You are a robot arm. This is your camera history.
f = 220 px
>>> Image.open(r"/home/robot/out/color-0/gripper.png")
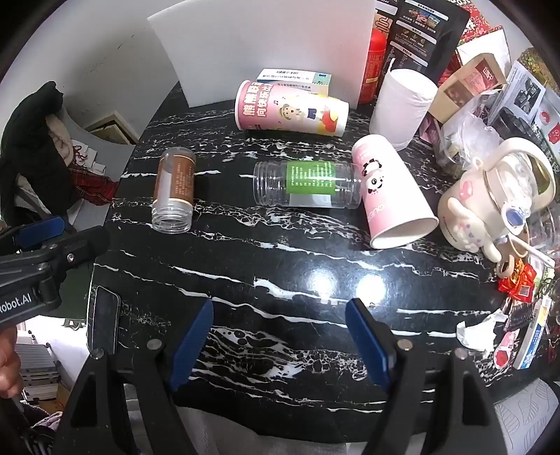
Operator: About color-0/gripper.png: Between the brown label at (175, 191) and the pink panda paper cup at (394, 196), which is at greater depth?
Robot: the brown label
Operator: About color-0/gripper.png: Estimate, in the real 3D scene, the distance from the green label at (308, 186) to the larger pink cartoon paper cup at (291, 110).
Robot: 5.1in
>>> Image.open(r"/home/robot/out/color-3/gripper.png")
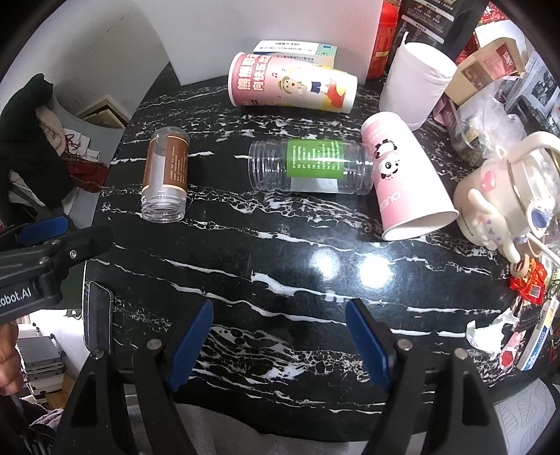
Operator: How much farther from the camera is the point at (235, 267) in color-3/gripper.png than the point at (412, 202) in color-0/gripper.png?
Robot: 2.3in
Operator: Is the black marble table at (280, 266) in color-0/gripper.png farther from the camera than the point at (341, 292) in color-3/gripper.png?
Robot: yes
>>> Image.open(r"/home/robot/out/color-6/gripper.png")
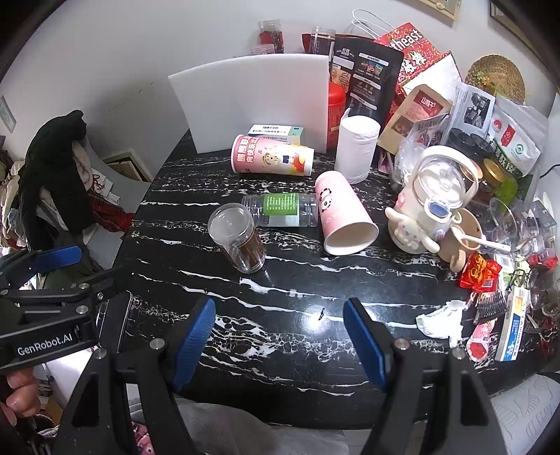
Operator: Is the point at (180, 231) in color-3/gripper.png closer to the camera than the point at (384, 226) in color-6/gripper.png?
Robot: yes
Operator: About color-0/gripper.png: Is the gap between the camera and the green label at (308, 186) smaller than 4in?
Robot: no
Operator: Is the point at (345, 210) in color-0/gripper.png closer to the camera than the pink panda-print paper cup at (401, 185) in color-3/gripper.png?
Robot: no
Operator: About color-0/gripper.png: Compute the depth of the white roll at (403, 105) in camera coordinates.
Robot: 8.3in
